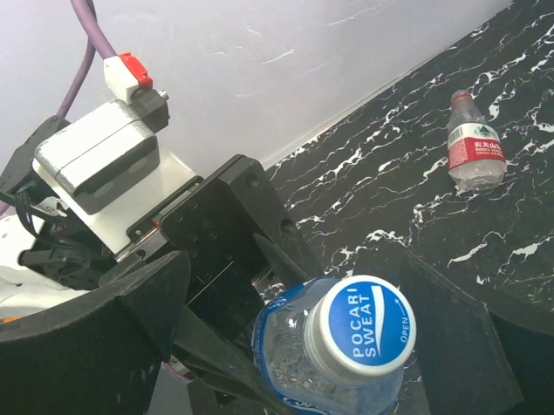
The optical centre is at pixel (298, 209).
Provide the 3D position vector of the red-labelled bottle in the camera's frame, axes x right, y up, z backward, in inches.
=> (9.4, 3.1, -20.0)
